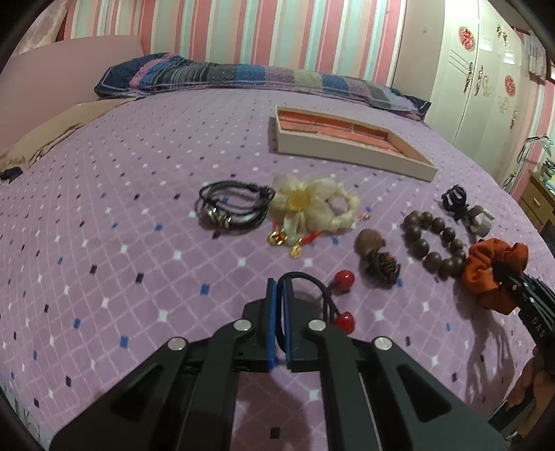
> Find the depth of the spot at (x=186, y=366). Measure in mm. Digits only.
53
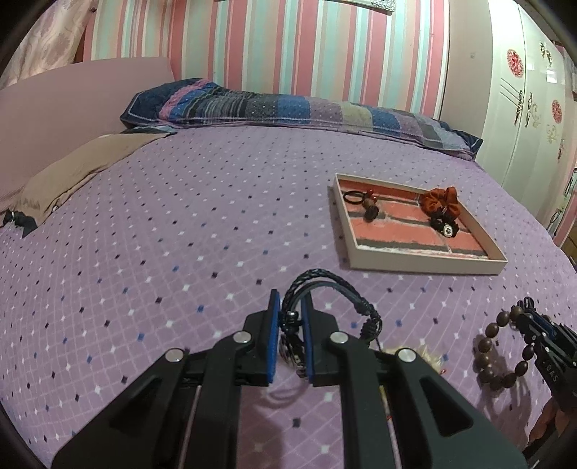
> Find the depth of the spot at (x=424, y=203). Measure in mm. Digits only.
427
